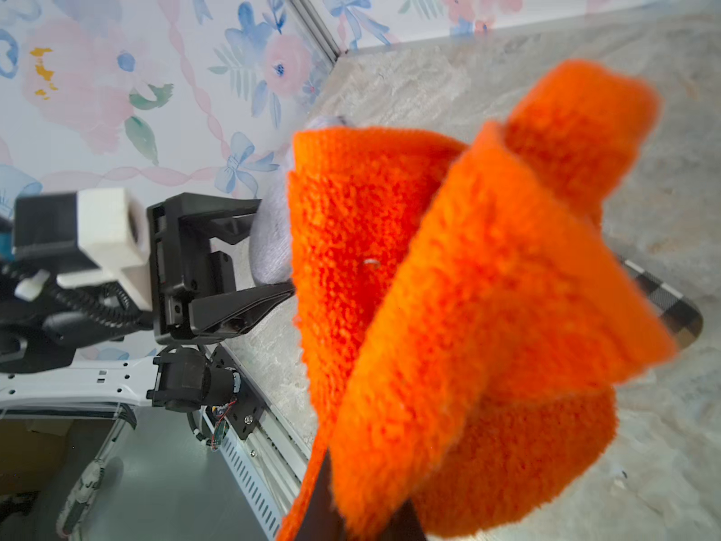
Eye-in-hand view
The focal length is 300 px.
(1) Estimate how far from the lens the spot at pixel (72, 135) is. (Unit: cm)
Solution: 54.6 centimeters
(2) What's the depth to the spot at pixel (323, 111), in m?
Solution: 0.756 meters
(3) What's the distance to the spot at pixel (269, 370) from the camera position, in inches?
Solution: 22.1 inches
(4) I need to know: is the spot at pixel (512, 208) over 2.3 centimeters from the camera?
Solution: Yes
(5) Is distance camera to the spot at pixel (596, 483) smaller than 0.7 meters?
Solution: Yes
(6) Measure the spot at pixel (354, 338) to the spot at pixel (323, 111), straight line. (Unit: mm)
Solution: 786 millimeters
